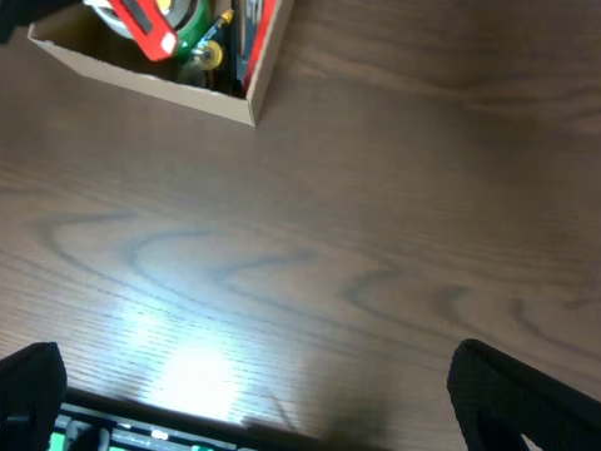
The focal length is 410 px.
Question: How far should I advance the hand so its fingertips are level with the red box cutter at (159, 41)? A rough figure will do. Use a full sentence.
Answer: The forward offset of the red box cutter at (159, 41) from the gripper's fingertips along the approach axis is 20 cm.

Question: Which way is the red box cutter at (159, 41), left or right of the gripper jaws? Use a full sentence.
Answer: Relative to my fingers, the red box cutter at (159, 41) is on my left.

